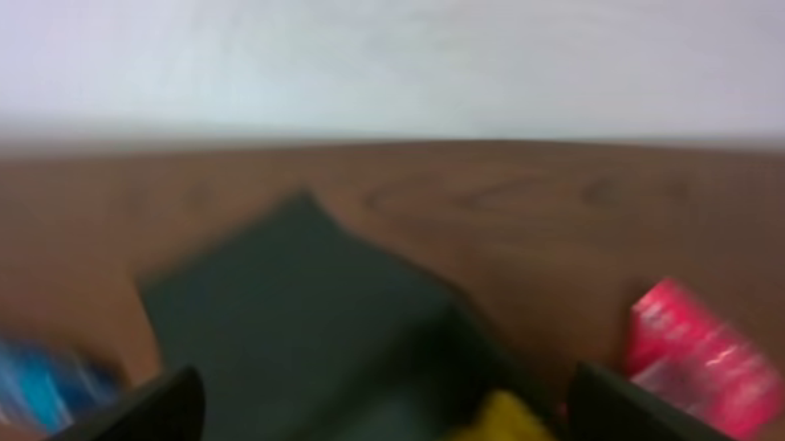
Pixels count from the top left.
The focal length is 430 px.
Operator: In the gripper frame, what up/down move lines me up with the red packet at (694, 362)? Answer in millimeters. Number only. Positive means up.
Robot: -159
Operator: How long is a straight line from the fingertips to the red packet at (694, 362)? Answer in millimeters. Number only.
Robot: 351
